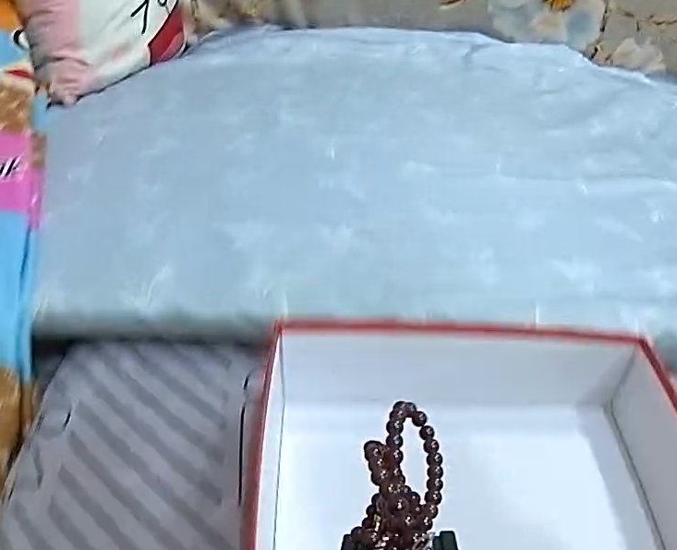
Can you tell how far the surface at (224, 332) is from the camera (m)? 0.374 meters.
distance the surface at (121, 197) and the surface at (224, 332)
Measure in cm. 19.9 centimeters.
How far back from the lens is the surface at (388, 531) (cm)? 11.0 centimeters.
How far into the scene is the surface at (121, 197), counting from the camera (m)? 0.487 meters.
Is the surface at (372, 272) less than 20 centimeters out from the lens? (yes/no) No.
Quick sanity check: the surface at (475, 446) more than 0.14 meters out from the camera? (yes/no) Yes.
